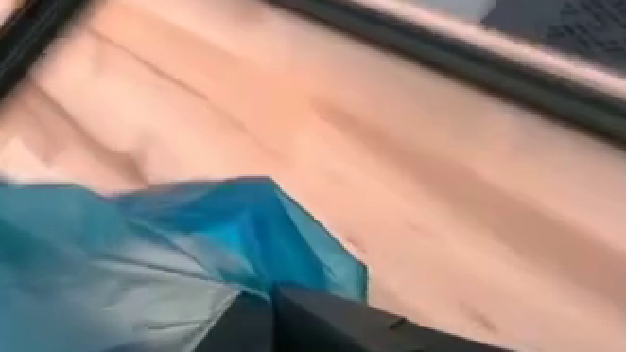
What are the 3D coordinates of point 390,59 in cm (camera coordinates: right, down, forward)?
(5.3, -8.3, 45.8)

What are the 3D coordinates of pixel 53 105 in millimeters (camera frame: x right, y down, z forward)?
(-251, -69, 562)

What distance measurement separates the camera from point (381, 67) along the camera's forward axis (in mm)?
457

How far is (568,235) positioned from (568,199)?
22mm

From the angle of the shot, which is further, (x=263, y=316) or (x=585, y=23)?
(x=585, y=23)

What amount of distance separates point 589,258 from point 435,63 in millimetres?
160

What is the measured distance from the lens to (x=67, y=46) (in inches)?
23.53

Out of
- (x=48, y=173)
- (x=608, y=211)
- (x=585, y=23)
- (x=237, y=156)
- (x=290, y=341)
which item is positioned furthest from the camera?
(x=585, y=23)

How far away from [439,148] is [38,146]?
1.181 ft

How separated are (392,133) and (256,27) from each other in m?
0.166

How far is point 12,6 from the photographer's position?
0.638 meters

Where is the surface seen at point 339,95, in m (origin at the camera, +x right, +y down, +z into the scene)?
(0.017, -0.058, 0.457)

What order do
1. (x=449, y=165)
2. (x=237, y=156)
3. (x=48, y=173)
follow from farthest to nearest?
(x=48, y=173) → (x=237, y=156) → (x=449, y=165)

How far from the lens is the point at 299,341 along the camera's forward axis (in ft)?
0.277

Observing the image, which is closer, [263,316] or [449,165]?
[263,316]

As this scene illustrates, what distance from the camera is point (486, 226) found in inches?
14.87

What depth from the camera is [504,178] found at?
389mm

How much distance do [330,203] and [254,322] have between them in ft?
1.088

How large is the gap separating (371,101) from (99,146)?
0.237 metres

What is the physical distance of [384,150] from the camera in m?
0.424

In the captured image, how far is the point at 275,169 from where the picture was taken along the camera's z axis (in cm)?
44.5

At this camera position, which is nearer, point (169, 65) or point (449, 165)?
point (449, 165)

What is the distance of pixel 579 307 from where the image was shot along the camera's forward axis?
1.120ft
